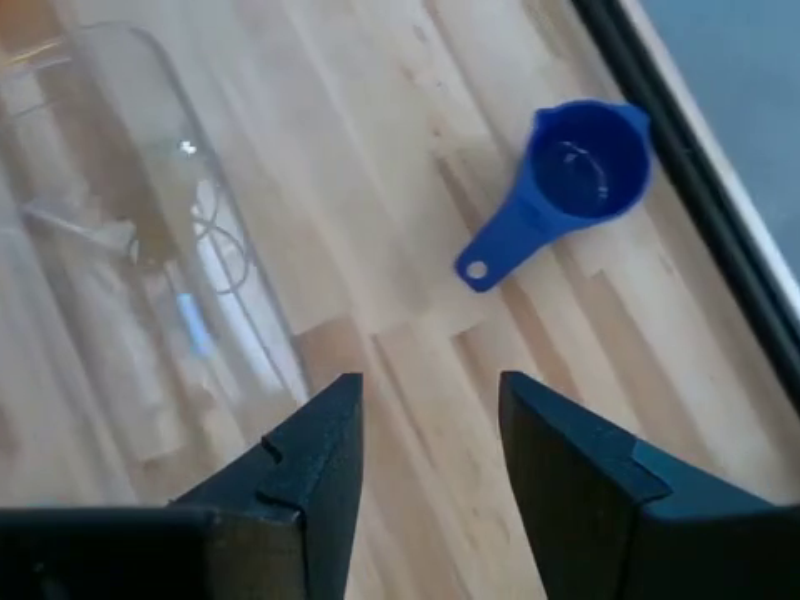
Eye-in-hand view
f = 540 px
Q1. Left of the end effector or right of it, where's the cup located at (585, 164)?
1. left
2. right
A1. 2

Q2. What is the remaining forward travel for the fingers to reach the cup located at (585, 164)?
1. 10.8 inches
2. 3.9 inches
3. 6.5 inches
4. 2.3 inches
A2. 1

